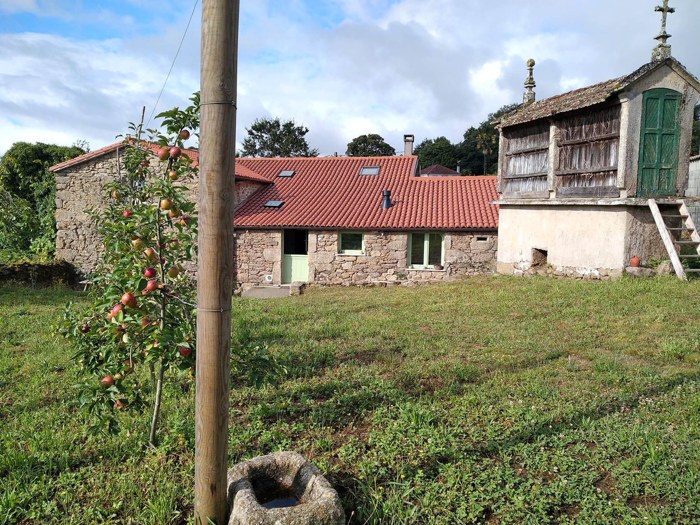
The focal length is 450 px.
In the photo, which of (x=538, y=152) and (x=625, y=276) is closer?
(x=625, y=276)

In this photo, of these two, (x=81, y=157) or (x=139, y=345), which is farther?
(x=81, y=157)

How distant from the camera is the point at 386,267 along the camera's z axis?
14.5 m

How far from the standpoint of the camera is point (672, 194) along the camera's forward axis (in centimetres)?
963

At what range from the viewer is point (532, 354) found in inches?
215

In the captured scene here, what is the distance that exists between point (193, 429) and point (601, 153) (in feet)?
33.0

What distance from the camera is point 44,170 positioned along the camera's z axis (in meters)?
22.1

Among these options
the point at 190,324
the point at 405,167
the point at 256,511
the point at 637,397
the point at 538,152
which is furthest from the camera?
the point at 405,167

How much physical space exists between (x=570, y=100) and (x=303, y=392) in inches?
381

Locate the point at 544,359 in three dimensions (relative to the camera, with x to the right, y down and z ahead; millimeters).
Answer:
(2308, 1146, 5312)

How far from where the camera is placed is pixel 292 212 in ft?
50.6

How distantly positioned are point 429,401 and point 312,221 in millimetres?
11105

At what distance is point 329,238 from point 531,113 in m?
6.94

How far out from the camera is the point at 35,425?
3723 mm

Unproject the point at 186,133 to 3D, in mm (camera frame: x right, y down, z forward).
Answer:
(-1115, -875, 3049)

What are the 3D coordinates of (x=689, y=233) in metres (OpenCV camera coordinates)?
(8.34, -0.71, 11.00)

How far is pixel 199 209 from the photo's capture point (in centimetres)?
228

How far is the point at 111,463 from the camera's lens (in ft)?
10.5

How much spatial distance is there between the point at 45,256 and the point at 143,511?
53.2ft

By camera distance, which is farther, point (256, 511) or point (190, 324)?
point (190, 324)

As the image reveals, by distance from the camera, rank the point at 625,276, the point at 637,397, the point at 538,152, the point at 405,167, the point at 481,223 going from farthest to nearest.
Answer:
the point at 405,167, the point at 481,223, the point at 538,152, the point at 625,276, the point at 637,397

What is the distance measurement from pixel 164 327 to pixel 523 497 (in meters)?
2.54

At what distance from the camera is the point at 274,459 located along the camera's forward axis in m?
2.74
